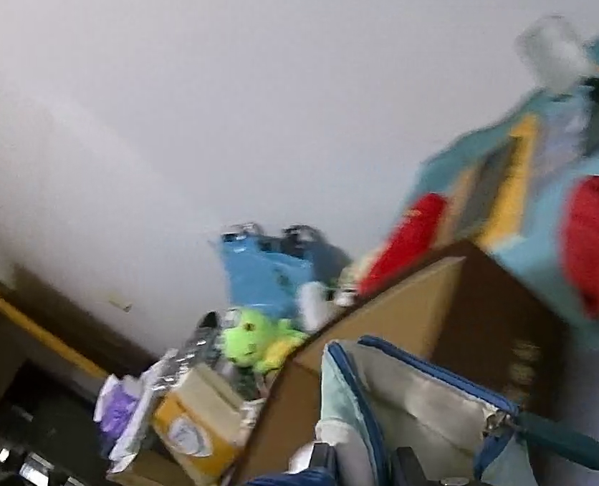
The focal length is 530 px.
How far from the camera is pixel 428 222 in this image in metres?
0.751

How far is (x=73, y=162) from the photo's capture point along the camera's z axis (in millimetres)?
1316

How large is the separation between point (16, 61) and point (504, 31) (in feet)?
3.463

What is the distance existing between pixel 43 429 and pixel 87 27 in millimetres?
3525

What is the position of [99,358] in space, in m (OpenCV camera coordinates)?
(-1.056, 0.561, 2.615)

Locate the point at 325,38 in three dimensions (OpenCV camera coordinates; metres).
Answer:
(0.031, -0.306, 0.758)

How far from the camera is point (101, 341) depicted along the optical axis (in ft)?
8.094

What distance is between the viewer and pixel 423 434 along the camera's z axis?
139 millimetres

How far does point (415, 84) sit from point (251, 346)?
61.8 centimetres

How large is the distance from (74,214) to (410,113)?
1134 millimetres

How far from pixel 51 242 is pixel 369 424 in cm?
189.8

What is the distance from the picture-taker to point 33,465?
3.562 metres

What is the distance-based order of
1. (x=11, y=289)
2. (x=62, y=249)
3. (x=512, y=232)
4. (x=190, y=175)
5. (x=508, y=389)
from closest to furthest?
1. (x=508, y=389)
2. (x=512, y=232)
3. (x=190, y=175)
4. (x=62, y=249)
5. (x=11, y=289)

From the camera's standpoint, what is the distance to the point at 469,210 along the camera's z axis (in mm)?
661

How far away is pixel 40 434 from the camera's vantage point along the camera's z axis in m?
3.546

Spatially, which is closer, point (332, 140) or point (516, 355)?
point (516, 355)

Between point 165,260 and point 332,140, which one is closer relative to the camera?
point 332,140

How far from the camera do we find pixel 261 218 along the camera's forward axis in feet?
3.815

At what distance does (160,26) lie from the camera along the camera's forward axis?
0.864 metres

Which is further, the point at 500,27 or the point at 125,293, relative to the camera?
the point at 125,293

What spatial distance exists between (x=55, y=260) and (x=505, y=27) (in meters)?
1.789

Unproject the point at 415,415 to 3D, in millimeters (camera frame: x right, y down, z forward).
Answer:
(33, 49, 143)

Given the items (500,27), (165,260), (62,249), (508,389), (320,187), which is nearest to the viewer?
(508,389)
